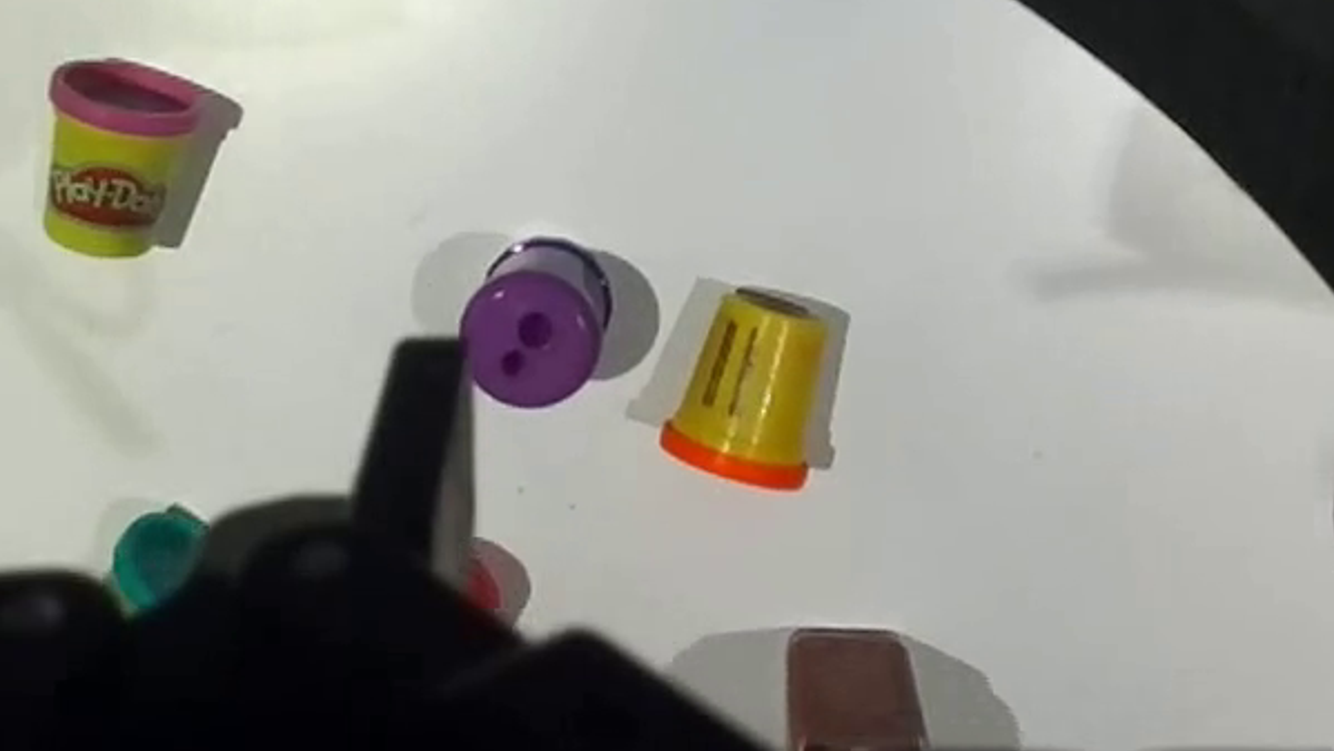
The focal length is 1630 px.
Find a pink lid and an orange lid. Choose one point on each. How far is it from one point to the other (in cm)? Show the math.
Pink lid: at (152, 116), depth ≈ 53.1 cm
Orange lid: at (736, 466), depth ≈ 53.5 cm
Gap across the image ≈ 22.2 cm
Depth gap = 53.5 - 53.1 = 0.4 cm
Distance = √(gap across the image² + depth gap²) = √(22.2² + 0.4²) = 22.2 cm
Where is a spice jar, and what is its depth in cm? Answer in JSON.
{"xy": [858, 694], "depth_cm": 52.6}
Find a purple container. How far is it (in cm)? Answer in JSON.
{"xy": [535, 337], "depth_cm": 52.4}
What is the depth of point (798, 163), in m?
0.56
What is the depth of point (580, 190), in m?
0.57
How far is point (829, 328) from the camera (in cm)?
56.9
